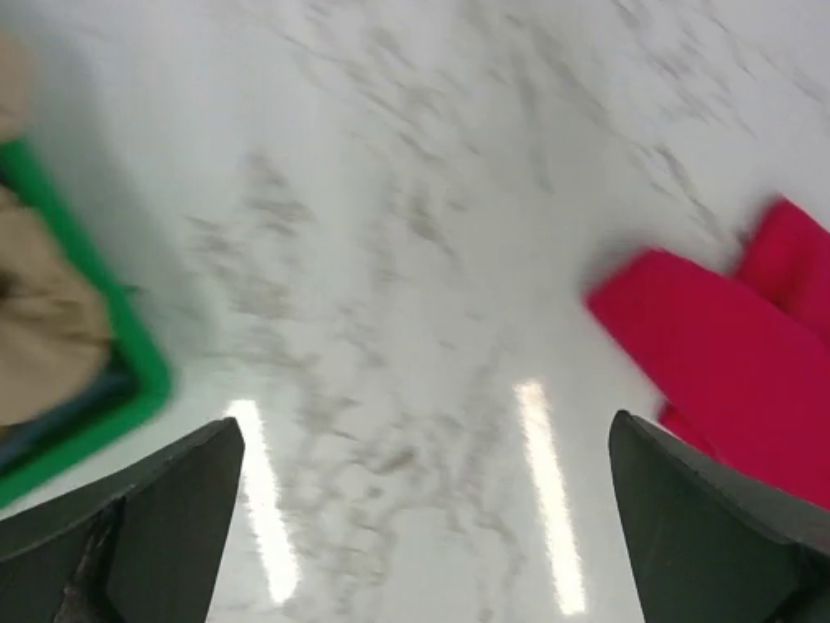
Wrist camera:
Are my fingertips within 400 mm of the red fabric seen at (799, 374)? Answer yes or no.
Yes.
